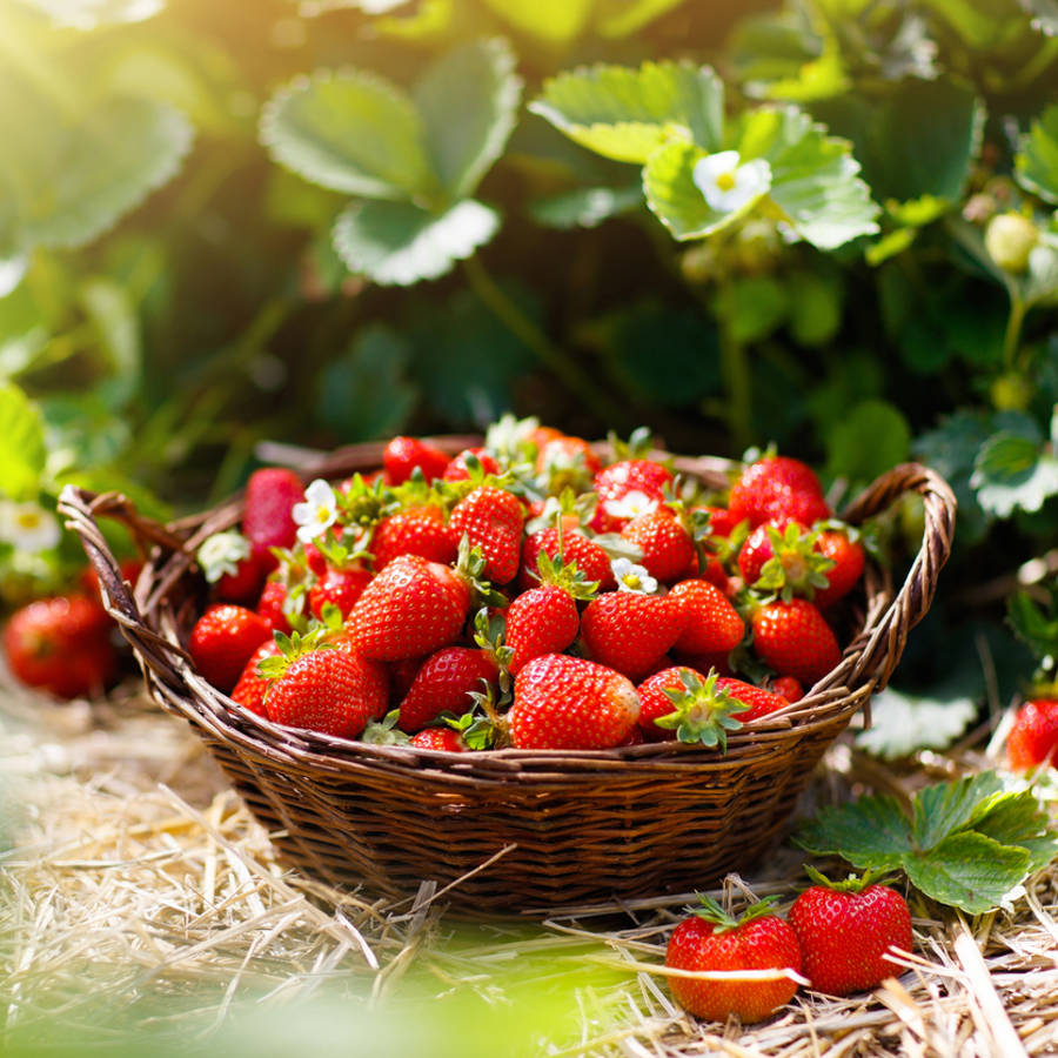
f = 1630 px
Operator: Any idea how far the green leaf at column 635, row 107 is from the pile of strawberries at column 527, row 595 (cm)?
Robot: Looks like 19.1 cm.
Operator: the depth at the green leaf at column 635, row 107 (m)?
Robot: I'd say 0.543 m.
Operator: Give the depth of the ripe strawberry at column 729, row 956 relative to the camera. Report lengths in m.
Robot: 0.418 m or so.
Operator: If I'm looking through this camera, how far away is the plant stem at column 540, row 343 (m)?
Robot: That's 0.665 m.
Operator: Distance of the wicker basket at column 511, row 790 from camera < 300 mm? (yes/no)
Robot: No.
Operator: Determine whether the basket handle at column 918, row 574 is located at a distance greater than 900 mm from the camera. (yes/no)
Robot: No.
